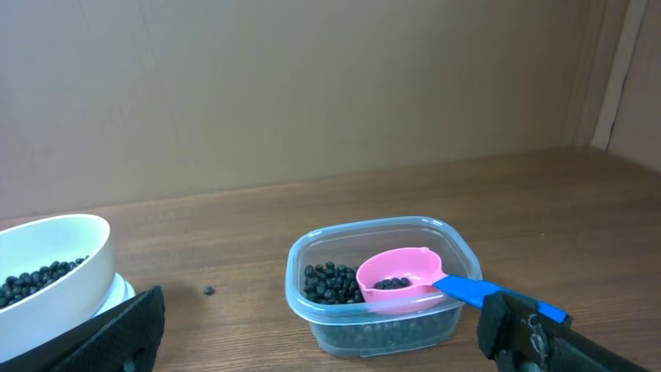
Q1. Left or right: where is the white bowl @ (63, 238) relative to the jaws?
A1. left

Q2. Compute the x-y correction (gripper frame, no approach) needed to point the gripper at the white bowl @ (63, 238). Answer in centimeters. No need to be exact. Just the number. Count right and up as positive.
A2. -30, -14

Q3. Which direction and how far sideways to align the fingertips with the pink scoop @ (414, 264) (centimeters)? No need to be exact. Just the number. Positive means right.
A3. +8

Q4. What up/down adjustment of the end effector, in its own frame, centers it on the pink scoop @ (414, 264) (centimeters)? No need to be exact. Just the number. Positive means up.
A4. -13

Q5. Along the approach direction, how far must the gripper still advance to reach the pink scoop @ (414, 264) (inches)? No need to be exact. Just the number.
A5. 7

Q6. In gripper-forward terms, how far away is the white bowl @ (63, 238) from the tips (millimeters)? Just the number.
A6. 238

